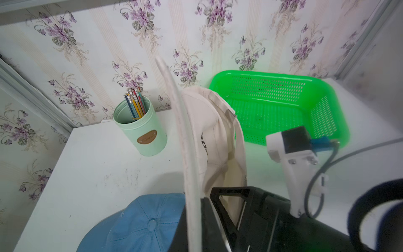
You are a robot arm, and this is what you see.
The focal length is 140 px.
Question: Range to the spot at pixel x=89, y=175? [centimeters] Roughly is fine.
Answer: about 45 cm

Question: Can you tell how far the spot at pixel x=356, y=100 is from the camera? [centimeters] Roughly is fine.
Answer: about 52 cm

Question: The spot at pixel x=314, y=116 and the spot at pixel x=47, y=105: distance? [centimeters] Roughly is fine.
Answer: about 93 cm

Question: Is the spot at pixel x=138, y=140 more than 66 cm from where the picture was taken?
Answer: no

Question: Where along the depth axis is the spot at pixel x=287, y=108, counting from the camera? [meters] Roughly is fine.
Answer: about 0.52 m

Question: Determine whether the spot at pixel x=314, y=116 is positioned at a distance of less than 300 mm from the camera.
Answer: no

